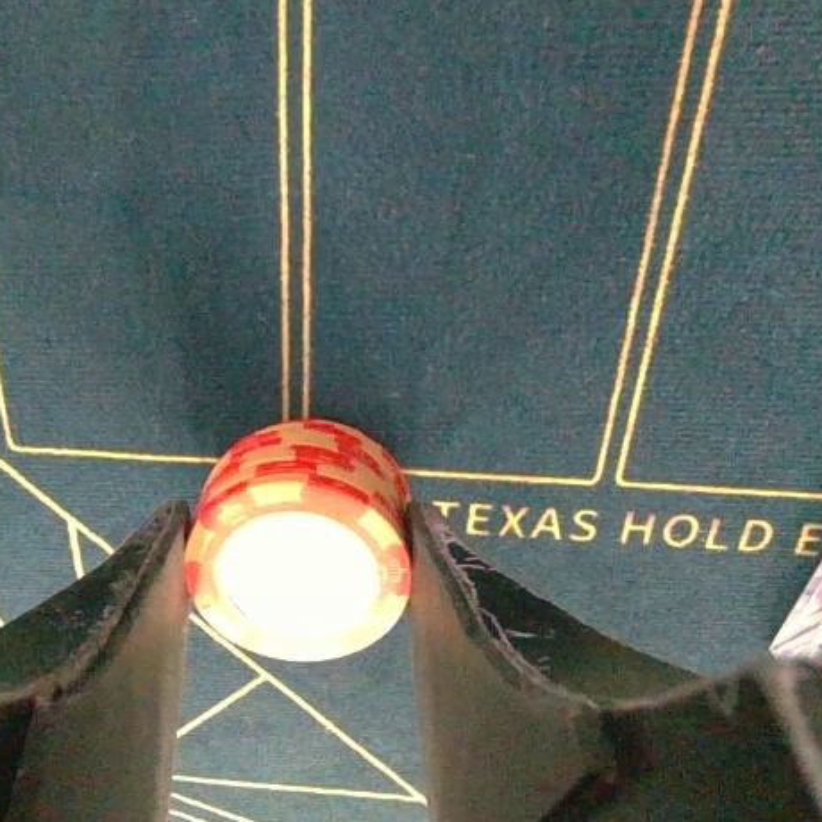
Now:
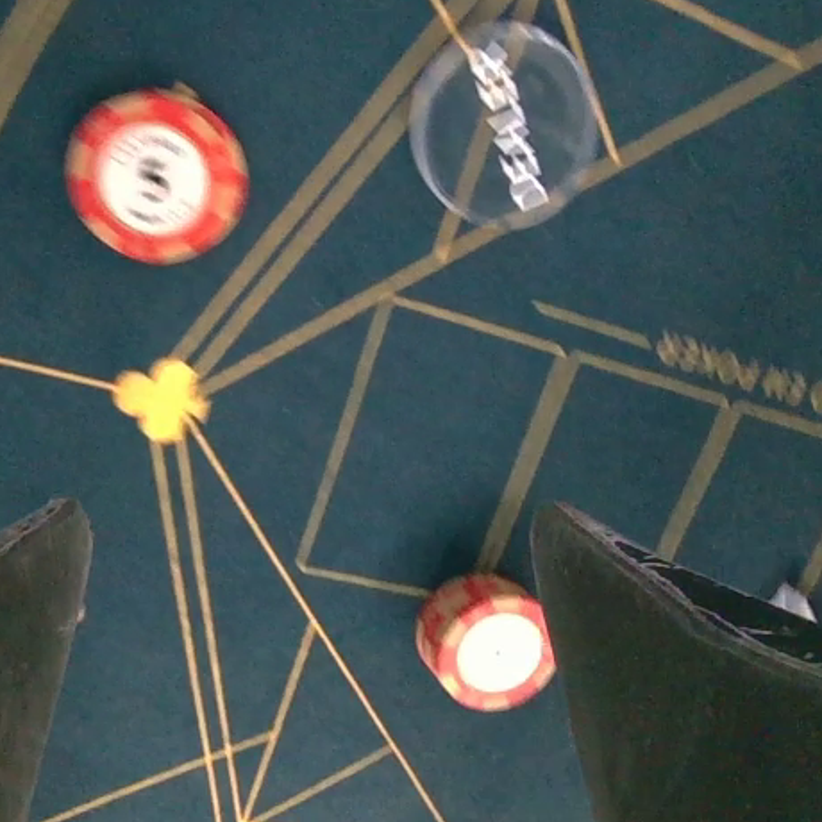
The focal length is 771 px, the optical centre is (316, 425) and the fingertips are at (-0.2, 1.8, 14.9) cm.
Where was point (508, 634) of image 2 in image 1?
[284, 544]
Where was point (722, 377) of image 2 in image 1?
out of view
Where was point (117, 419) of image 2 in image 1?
out of view
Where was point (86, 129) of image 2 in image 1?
out of view
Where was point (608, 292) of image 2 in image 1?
out of view
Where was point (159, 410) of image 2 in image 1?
out of view
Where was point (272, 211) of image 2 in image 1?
out of view
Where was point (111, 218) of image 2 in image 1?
out of view
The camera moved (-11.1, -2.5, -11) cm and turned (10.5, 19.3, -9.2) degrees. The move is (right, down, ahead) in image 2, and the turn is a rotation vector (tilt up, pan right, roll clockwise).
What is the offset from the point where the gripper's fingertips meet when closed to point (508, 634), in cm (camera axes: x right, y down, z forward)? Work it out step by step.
In image 1: (284, 544)
Lens distortion: small
With the camera's turn undone = (284, 544) rotated by (-10.5, -19.3, 9.2) degrees = (-33, 681)
Disparity in x = -33 − 508 = -541 px
Pixels from centre = -33 − 316 = -349 px
Depth = (focal length × move right − pixels from centre × move ahead) / disparity = (771 × (-11.1) − (-349) × (-11)) / (-541) = (-8558.1 − 3839) / (-541) = -12397.1 / (-541) = 22.9 cm
Right of the camera = (x − centre x) × depth / focal length = (508 − 316) × 22.9 / 771 = 5.7 cm
Down from the camera = (y − centre y) × depth / focal length = (634 − 425) × 22.9 / 771 = 6.2 cm
From the fingertips = (right, down, depth) − fingertips = (5.7, 6.2, 22.9) − (-0.2, 1.8, 14.9) = (5.9, 4.4, 8.0) cm
Between the fingers? no
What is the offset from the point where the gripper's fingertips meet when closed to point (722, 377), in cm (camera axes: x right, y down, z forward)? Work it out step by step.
In image 1: out of view, so can't triangulate
Estimated depth ≈ 24.8 cm
Right of the camera = (x − centre x) × depth / focal length = (722 − 316) × 24.8 / 771 = 13.1 cm
Down from the camera = (y − centre y) × depth / focal length = (377 − 425) × 24.8 / 771 = -1.5 cm
From the fingertips = (right, down, depth) − fingertips = (13.1, -1.5, 24.8) − (-0.2, 1.8, 14.9) = (13.3, -3.3, 9.9) cm
Between the fingers? no
